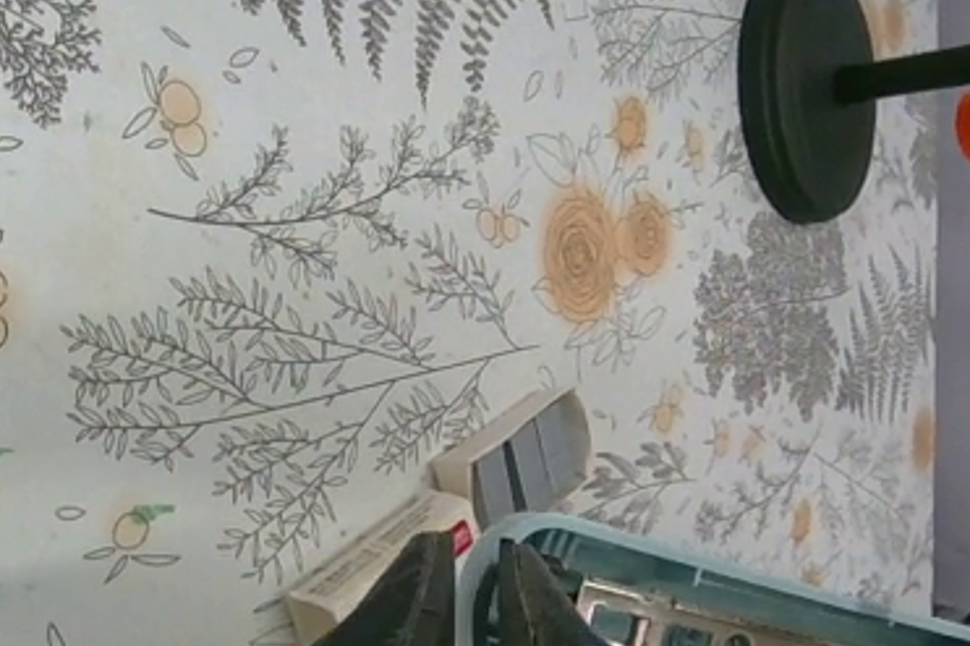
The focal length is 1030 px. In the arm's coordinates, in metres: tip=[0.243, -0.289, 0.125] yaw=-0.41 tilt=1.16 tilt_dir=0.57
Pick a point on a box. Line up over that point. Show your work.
Box: at (333, 587)
Spot straight below the gripper: (89, 520)
Error right in the picture ≈ 0.056 m
Error up in the picture ≈ -0.019 m
Picture right, in the arm's axes = (cos(yaw), sin(yaw)) = (cos(-0.41), sin(-0.41)) = (0.917, -0.399)
Picture up, in the arm's axes = (-sin(yaw), cos(yaw)) = (0.399, 0.917)
Move = error right · picture right + error up · picture up = 0.056 · (0.917, -0.399) + (-0.019) · (0.399, 0.917) = (0.044, -0.040) m
New position = tip + move = (0.243, -0.289) + (0.044, -0.040) = (0.287, -0.329) m
Length of the move = √(0.044² + (-0.040)²) = 0.059 m
Lined up already (within 0.02 m)? 0.059 ≥ 0.02, so no
